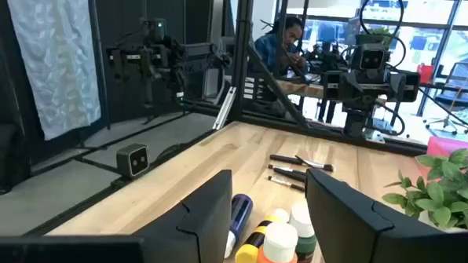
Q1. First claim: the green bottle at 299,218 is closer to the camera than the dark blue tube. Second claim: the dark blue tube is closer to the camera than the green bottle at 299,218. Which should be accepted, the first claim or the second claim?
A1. the first claim

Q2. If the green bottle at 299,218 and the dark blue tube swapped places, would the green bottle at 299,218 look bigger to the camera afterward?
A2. no

